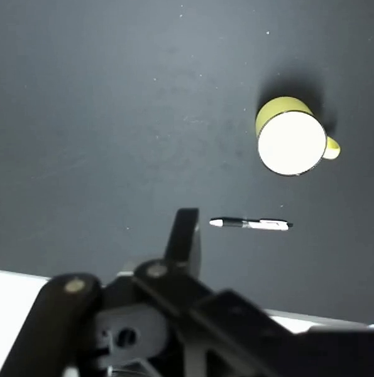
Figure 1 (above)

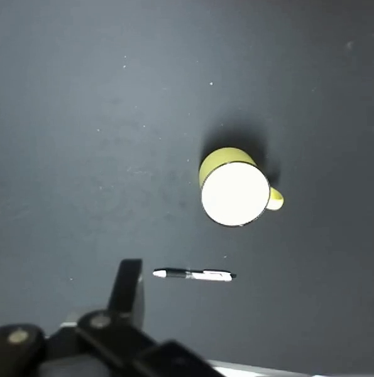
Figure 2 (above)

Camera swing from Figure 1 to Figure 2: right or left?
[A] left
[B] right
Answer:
[B]
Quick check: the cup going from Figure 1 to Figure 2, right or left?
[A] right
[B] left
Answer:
[B]
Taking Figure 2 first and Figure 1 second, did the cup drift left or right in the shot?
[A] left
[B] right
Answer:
[B]
